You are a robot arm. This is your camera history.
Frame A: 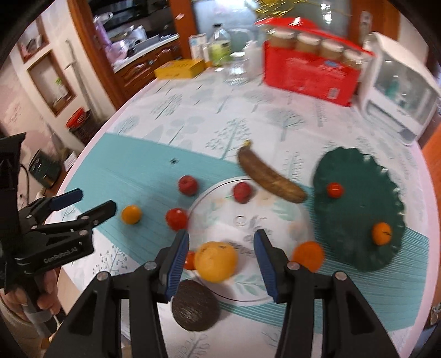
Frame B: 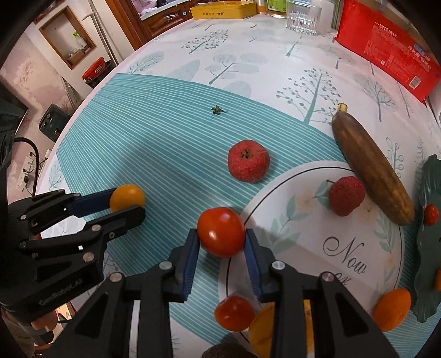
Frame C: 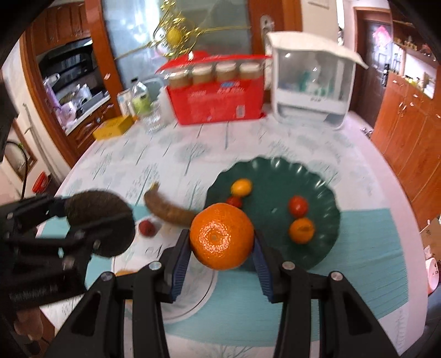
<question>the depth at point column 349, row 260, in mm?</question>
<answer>206</answer>
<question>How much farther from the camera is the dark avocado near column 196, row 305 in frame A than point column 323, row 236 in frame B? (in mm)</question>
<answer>36</answer>
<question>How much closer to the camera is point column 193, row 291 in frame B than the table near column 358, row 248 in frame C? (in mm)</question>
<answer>92</answer>
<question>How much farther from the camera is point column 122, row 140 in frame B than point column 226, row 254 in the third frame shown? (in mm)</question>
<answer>87</answer>
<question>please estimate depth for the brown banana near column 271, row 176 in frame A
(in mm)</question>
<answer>245</answer>
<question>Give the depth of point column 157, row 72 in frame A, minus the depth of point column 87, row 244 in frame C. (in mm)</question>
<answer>451</answer>
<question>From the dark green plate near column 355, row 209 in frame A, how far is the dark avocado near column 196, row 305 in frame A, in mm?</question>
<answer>287</answer>
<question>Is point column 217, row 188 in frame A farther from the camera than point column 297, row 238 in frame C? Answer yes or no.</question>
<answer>yes</answer>
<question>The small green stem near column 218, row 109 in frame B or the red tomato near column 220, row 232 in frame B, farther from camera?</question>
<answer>small green stem</answer>
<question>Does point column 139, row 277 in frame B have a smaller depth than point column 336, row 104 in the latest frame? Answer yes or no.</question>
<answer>yes</answer>
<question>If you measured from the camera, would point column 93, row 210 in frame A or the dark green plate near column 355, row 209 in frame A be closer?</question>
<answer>point column 93, row 210 in frame A</answer>
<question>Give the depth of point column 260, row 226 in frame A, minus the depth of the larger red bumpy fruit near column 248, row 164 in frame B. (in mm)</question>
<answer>125</answer>
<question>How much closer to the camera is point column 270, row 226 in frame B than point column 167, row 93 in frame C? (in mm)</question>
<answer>306</answer>
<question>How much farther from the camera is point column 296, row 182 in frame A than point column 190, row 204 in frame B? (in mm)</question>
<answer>127</answer>
